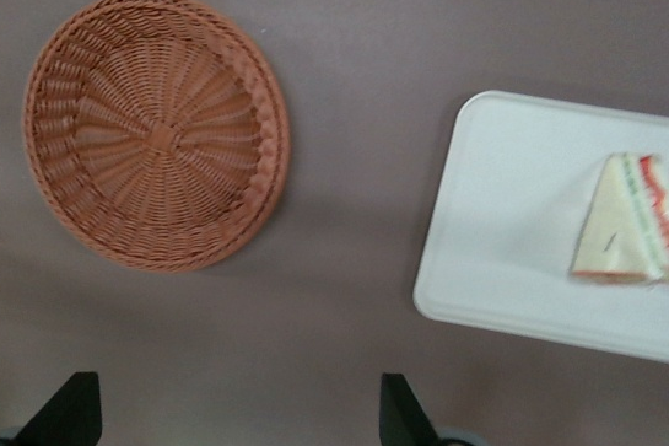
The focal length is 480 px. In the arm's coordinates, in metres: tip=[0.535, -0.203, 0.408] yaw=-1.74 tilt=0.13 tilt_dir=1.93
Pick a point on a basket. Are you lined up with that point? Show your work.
Basket: pixel (157, 132)
Spot straight below the gripper: (306, 192)
Error right in the image ≈ -0.169 m
Error up in the image ≈ 0.070 m
Image right, in the arm's axes = (cos(yaw), sin(yaw)) = (cos(-1.74), sin(-1.74)) = (-0.168, -0.986)
Image up, in the arm's axes = (-sin(yaw), cos(yaw)) = (0.986, -0.168)
Move = error right * image right + error up * image up = -0.169 * (-0.168, -0.986) + 0.070 * (0.986, -0.168) = (0.097, 0.155) m
Goal = tip + move = (0.535, -0.203) + (0.097, 0.155) = (0.632, -0.048) m
Distance to move = sqrt(0.097^2 + 0.155^2) = 0.183 m
Lined up (within 0.02 m)? 0.183 >= 0.02, so no
